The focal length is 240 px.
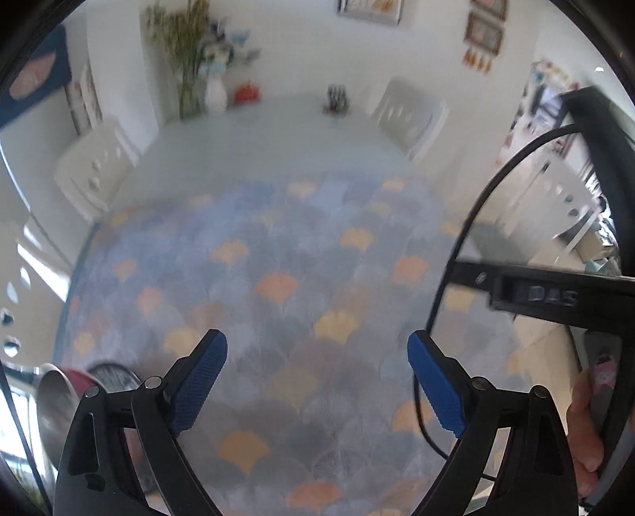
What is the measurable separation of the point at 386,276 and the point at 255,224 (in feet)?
0.716

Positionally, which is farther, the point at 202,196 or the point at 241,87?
the point at 241,87

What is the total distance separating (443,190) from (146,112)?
5.516ft

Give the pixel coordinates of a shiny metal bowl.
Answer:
[52,401]

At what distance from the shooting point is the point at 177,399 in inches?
2.48

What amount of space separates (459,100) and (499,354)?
1248 millimetres

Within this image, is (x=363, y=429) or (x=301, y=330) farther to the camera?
(x=301, y=330)

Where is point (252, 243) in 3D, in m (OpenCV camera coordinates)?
(-0.094, -0.032, 0.358)

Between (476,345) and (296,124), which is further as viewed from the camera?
(296,124)

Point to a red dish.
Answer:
(79,377)

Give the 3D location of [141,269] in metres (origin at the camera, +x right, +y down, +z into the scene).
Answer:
(-0.275, 0.007, 0.317)

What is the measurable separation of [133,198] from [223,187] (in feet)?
0.779

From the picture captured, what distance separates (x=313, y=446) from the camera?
205mm

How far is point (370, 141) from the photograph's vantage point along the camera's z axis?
2.014 feet

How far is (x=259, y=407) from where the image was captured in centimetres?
22.7

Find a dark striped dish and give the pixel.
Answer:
(115, 375)

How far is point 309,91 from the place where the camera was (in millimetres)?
831

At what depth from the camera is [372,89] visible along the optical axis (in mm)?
847

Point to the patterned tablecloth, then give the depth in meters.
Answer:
[278,278], 0.326 meters

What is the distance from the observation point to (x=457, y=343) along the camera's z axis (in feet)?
0.904

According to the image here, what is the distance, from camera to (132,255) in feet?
1.087

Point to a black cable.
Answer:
[457,246]
